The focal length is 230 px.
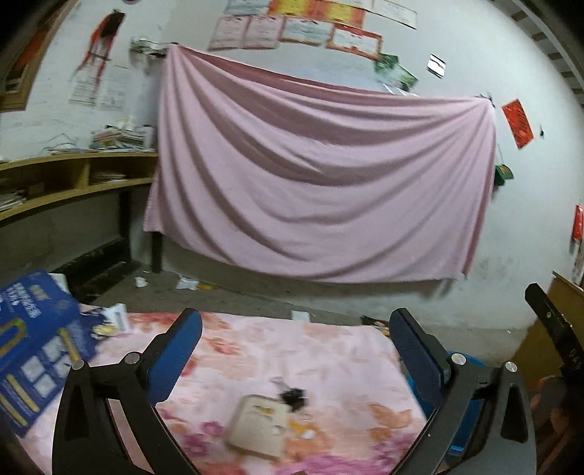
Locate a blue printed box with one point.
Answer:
[34,350]

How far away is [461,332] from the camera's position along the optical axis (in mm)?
1164

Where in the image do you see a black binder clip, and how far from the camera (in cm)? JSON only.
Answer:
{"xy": [292, 394], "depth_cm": 21.8}

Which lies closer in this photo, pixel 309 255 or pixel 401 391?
pixel 401 391

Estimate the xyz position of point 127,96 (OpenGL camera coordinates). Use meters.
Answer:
(-0.935, 0.847, -0.788)

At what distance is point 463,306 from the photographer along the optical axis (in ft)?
3.803

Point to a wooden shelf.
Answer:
[69, 179]

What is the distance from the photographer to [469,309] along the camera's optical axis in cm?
116.2

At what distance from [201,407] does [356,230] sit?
3.121 feet

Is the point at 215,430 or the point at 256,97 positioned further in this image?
the point at 256,97

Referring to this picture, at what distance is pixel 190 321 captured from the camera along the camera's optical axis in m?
0.091

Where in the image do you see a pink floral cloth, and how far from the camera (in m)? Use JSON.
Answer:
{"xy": [277, 347], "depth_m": 0.284}

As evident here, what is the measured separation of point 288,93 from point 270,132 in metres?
0.207

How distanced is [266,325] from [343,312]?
987 millimetres

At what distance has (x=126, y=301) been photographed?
84.7cm

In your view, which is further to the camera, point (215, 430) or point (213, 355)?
point (213, 355)

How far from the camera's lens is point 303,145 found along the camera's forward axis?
91.8 centimetres

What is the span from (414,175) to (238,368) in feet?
3.470

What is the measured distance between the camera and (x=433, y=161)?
0.891m

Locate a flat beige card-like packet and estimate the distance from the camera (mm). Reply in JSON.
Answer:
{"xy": [256, 426], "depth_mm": 164}

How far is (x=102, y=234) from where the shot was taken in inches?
37.37

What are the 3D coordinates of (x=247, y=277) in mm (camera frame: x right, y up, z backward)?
(-246, -167, -1185)
